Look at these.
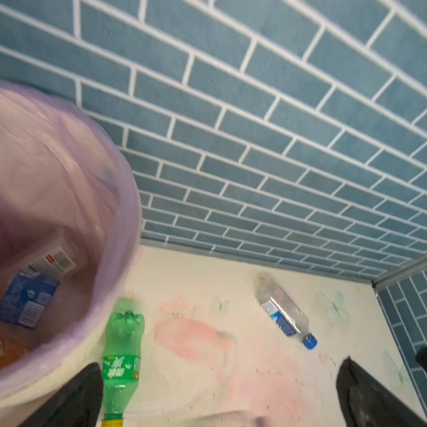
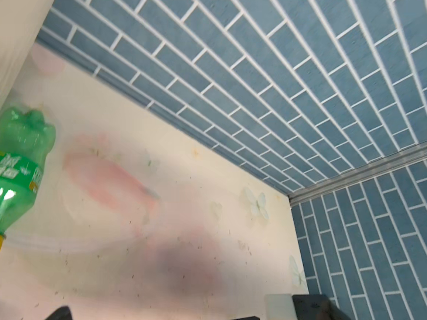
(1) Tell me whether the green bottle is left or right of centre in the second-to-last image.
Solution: left
